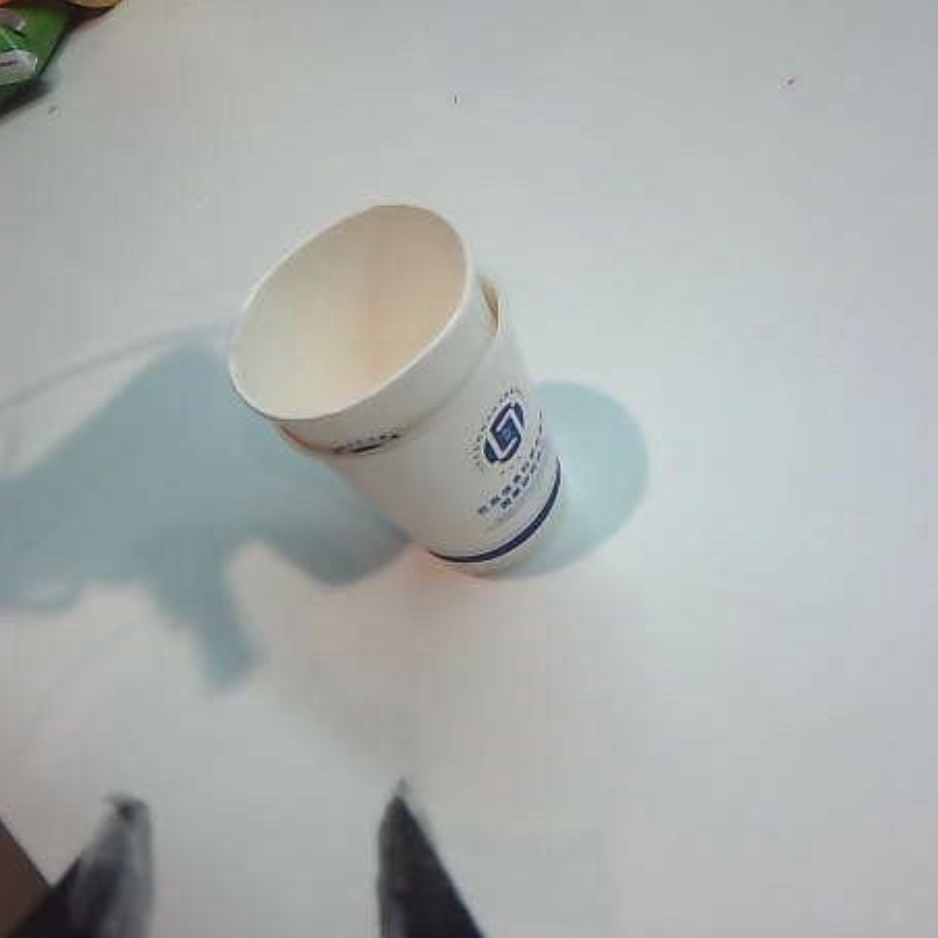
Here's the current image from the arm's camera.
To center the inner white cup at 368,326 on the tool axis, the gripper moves 1 cm right and 4 cm down.
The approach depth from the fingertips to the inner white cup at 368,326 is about 20 cm.
